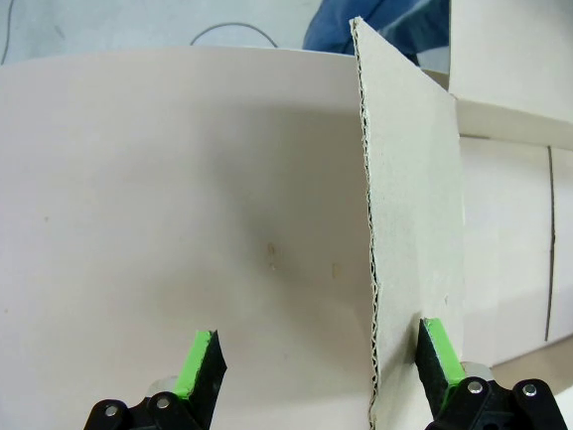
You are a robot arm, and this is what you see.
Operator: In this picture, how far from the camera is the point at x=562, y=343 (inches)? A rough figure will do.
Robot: 14
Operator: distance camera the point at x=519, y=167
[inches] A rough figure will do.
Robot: 13
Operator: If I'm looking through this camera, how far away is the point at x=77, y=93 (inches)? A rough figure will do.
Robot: 10
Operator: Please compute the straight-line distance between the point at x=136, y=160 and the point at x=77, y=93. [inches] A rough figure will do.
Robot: 3
